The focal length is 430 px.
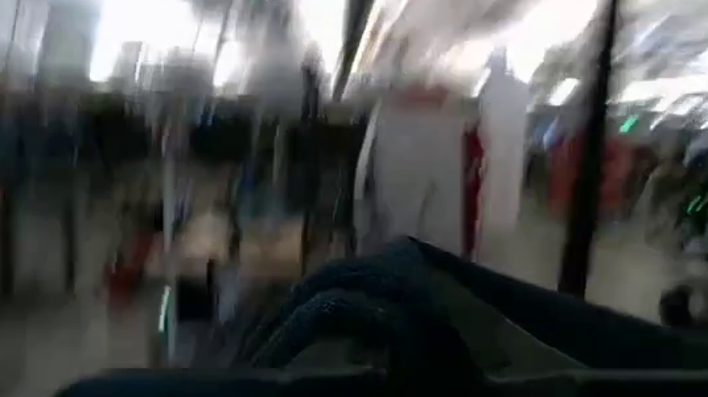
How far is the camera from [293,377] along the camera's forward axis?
0.116ft

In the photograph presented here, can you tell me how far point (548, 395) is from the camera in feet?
0.132

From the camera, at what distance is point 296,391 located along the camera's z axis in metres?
0.035

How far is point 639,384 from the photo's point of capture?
0.110 feet

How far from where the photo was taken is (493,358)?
60 millimetres
